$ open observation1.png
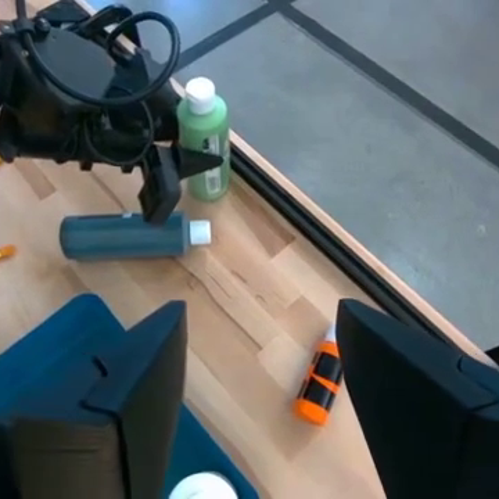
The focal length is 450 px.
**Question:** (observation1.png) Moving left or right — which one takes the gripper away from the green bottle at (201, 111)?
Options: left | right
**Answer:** right

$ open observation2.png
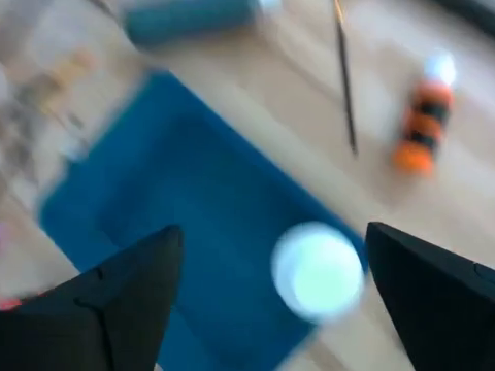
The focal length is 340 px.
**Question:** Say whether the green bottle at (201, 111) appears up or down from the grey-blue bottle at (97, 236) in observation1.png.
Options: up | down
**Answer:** up

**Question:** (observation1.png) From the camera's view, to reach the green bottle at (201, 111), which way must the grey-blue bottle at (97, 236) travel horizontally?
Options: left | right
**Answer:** right

